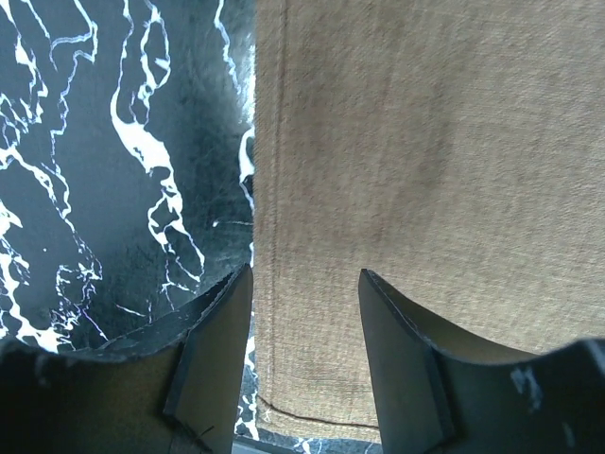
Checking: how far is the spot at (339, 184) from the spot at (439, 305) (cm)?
7.1 centimetres
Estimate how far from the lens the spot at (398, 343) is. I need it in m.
0.087 metres
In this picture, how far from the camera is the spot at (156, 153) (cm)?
15.5 centimetres
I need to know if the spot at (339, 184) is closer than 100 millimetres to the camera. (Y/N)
N
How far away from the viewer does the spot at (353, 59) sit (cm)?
12.6 centimetres
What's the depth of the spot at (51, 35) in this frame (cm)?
13.9 centimetres
